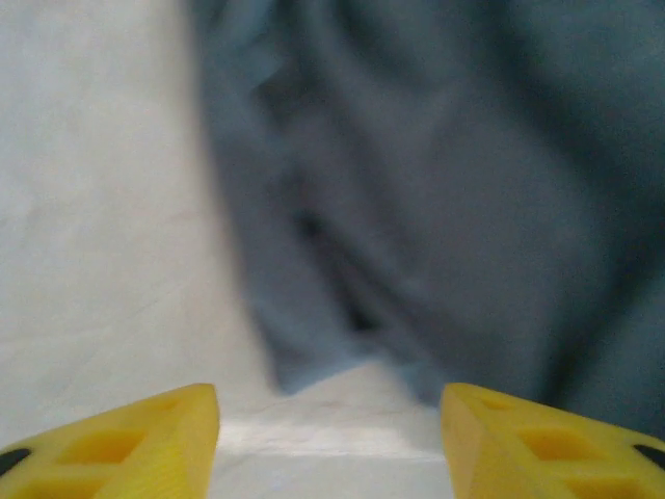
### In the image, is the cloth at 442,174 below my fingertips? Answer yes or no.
No.

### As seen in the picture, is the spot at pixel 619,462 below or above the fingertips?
Below.

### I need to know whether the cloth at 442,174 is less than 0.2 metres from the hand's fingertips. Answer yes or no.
Yes.

